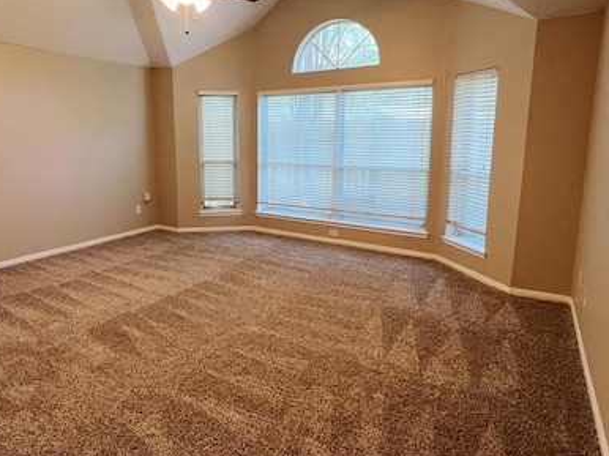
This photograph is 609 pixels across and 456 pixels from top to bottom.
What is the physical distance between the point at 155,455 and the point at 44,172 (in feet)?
12.6

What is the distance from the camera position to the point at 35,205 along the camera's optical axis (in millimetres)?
4396

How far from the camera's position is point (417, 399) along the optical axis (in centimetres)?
242

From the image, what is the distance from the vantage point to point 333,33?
200 inches

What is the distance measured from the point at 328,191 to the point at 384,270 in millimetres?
1470

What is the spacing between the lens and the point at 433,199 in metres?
4.87

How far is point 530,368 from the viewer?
280 cm

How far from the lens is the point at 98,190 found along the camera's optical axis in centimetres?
510

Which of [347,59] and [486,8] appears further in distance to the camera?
[347,59]

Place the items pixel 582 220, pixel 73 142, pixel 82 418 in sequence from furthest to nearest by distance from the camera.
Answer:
pixel 73 142, pixel 582 220, pixel 82 418

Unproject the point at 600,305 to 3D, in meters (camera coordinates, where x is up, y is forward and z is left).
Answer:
(-0.40, 2.49, -1.58)

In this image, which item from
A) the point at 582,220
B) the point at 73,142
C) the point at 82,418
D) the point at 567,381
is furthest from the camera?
the point at 73,142

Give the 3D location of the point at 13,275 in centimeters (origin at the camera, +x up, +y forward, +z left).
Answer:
(-48, 395, 302)

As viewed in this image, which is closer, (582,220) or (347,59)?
(582,220)

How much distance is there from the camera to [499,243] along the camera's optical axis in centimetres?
407

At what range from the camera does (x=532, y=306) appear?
3724 millimetres

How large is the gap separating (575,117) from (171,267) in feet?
12.9

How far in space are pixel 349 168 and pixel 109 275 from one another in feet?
10.2

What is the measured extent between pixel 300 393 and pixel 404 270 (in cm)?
242

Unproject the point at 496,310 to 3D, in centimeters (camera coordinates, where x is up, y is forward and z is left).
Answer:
(-64, 364, -153)

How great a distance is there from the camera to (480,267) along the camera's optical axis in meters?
4.31

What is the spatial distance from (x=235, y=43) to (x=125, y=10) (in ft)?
5.23

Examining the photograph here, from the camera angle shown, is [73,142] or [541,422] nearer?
[541,422]
